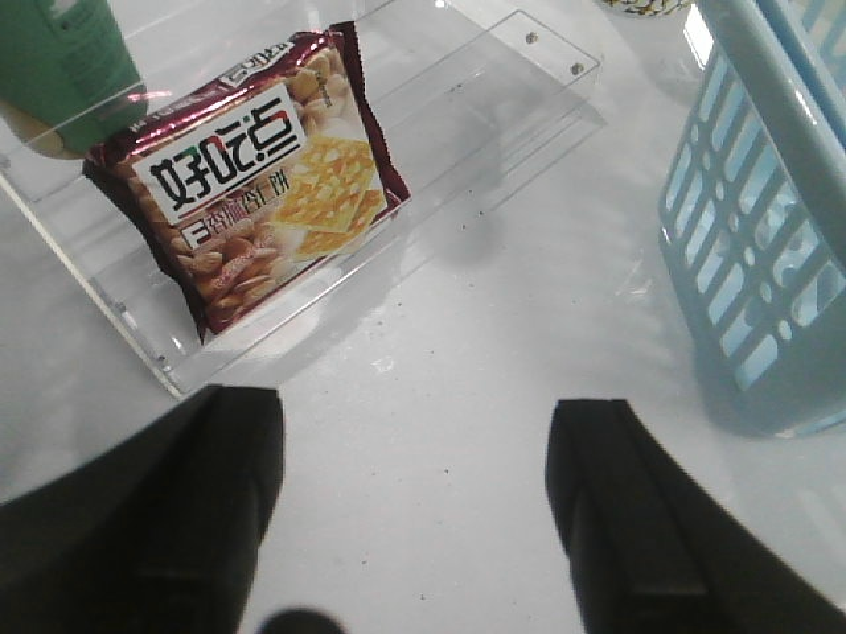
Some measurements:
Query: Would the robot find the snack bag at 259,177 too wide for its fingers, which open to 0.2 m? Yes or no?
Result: No
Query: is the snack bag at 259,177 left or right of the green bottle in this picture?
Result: Right
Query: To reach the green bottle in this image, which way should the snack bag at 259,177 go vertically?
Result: Up
